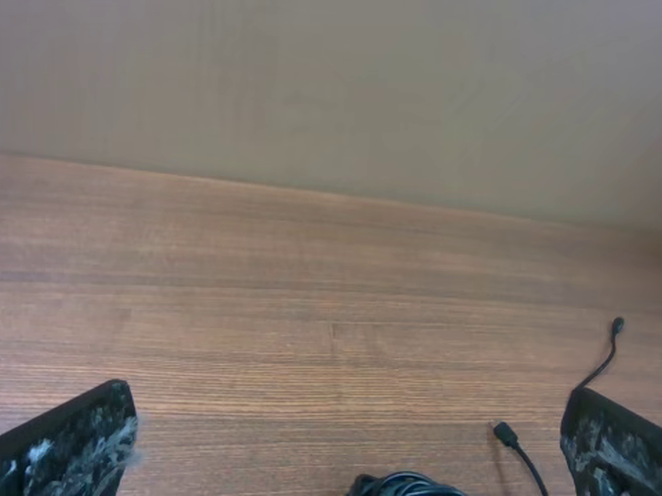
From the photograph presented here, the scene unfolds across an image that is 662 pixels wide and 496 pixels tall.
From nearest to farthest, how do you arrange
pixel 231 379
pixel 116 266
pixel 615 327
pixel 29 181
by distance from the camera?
1. pixel 231 379
2. pixel 116 266
3. pixel 615 327
4. pixel 29 181

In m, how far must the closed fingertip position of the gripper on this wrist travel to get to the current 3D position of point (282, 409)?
0.223

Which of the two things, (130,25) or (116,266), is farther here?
(130,25)

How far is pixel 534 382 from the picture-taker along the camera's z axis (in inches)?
14.28

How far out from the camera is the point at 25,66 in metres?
0.526

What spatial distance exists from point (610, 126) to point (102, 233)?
67.3 cm

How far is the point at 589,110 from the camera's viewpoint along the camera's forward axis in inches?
24.01

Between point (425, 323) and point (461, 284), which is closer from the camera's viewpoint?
point (425, 323)

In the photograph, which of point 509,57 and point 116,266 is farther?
point 509,57

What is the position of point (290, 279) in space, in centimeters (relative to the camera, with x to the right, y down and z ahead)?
(-3.8, 3.0, 43.4)

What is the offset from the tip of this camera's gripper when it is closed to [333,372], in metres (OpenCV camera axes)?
(-0.002, 0.060, 0.242)

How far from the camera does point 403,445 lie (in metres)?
0.291

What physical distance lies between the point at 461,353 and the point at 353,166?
1.080 feet

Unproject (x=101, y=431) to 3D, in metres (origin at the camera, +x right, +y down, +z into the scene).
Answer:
(-0.042, 0.034, 0.084)

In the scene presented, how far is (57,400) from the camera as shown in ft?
0.926

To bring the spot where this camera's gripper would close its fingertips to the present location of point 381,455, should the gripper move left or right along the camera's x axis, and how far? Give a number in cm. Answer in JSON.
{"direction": "right", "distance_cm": 2.8}

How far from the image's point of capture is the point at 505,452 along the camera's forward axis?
29.8 cm

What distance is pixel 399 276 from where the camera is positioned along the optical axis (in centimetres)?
47.1

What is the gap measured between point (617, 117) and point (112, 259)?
67.3 centimetres

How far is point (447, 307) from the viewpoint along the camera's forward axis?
1.427ft

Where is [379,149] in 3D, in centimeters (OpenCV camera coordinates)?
(6.8, -13.6, 61.5)

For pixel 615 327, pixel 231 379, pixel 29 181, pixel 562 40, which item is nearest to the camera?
pixel 231 379

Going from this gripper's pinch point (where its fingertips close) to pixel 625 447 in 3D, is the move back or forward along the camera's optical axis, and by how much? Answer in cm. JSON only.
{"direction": "back", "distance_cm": 2.3}

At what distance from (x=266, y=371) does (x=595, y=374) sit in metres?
0.287

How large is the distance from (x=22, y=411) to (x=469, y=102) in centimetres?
56.9

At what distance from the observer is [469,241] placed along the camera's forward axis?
1.865 feet

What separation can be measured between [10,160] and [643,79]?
82.8cm
